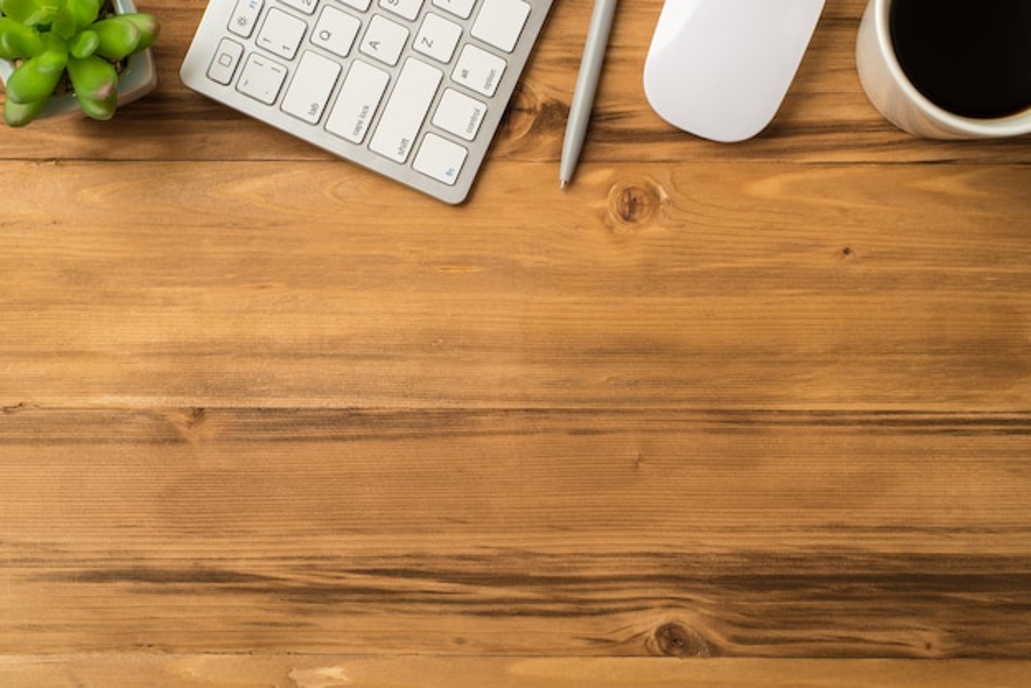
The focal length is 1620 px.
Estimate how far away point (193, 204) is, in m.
0.62
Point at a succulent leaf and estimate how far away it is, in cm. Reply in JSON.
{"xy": [94, 86], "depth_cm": 57.2}
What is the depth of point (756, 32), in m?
0.59
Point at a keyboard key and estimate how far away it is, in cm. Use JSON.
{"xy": [405, 111], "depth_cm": 61.6}
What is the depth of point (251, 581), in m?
0.63
